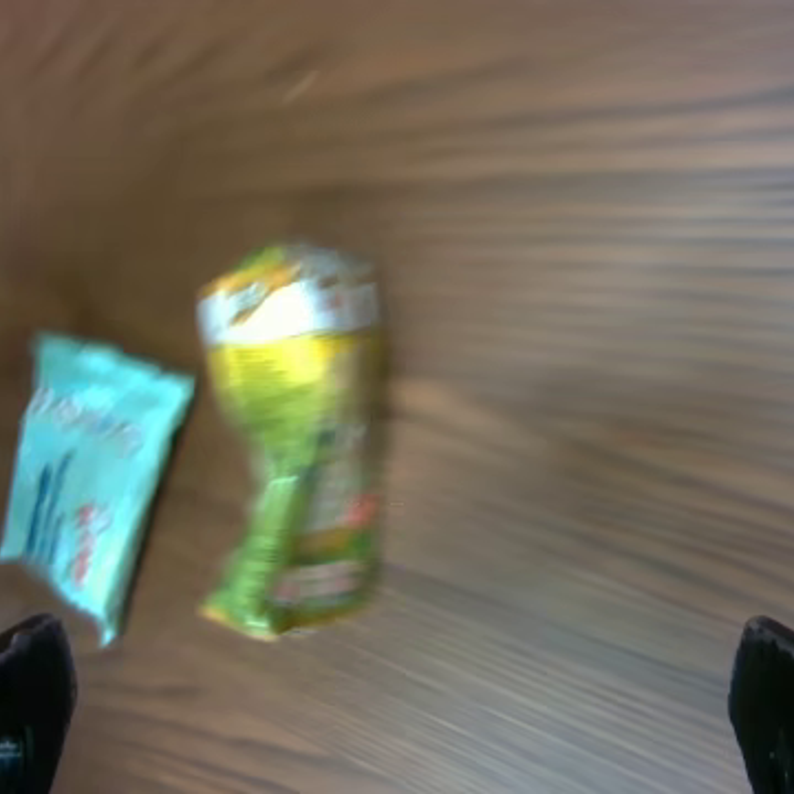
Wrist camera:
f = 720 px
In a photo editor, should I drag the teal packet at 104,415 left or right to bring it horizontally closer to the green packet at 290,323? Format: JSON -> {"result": "right"}
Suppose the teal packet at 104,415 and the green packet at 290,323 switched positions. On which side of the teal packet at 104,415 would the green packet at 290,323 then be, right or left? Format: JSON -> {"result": "left"}
